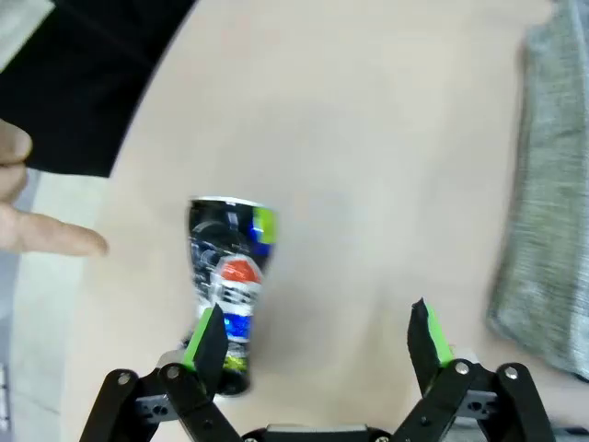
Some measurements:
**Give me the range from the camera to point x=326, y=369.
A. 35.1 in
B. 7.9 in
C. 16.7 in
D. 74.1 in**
B.

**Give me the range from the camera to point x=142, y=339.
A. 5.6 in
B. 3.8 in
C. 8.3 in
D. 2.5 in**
C.

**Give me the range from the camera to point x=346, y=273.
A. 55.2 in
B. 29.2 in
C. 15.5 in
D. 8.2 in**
D.

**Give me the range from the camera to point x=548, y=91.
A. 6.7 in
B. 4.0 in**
A.

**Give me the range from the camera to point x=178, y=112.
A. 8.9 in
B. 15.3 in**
A.

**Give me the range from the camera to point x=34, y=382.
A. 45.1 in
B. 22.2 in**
A.

